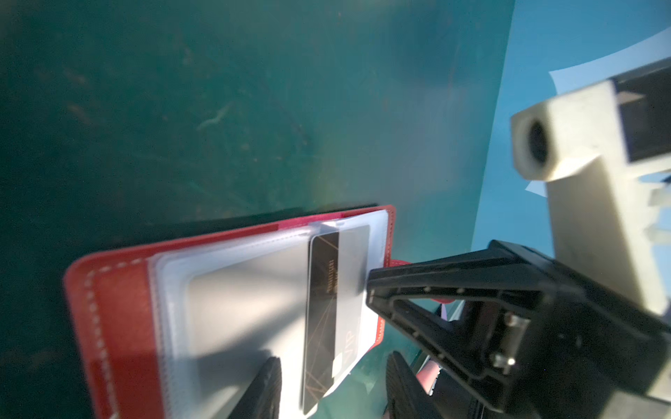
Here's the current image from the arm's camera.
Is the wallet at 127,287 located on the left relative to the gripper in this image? Yes.
